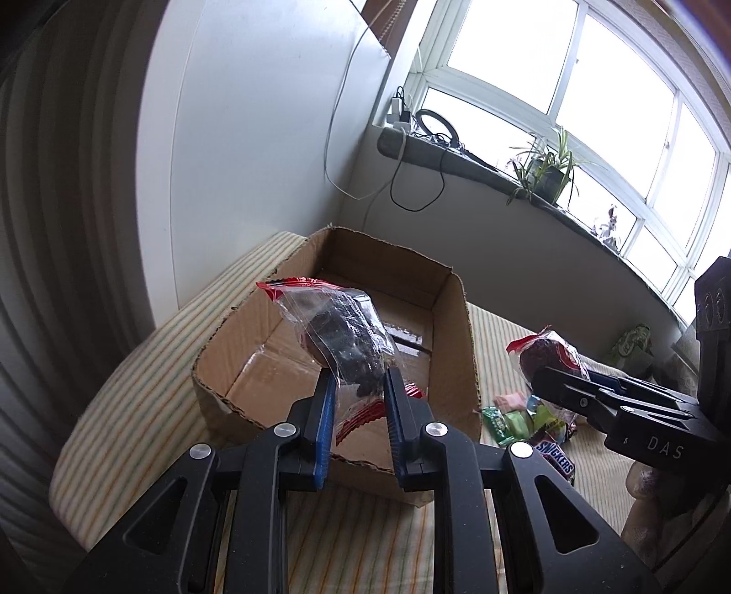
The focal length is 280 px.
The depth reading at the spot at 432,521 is 14.8 cm.
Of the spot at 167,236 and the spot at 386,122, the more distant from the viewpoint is the spot at 386,122.
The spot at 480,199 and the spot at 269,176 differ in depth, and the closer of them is the spot at 269,176.
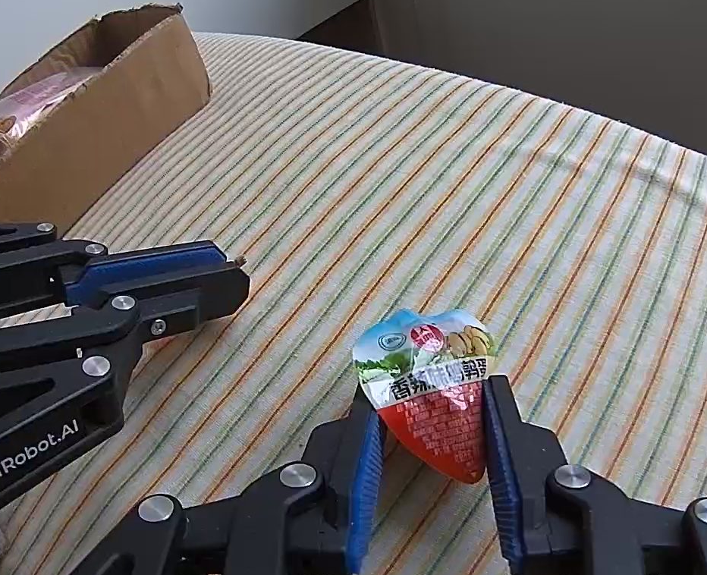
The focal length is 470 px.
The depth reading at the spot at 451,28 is 60.7 cm.
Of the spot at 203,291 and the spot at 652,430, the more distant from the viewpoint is the spot at 203,291.
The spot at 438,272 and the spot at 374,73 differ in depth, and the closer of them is the spot at 438,272.
